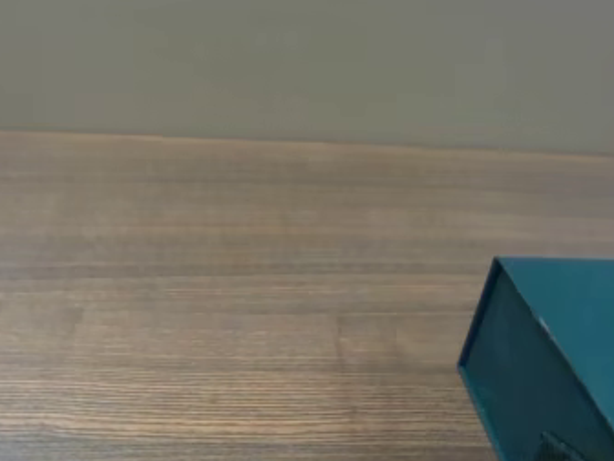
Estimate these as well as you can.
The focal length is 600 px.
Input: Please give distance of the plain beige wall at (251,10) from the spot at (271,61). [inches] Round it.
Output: Approximately 2 in
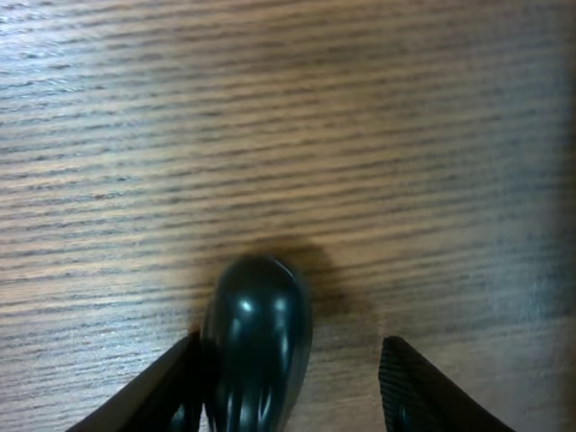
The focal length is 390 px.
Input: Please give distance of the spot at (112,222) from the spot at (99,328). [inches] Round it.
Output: Approximately 1 in
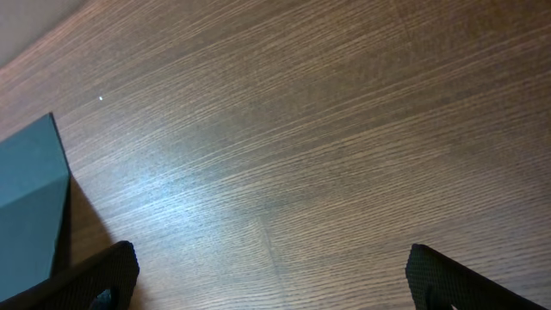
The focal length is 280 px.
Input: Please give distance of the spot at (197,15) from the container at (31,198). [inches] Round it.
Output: Approximately 12 in
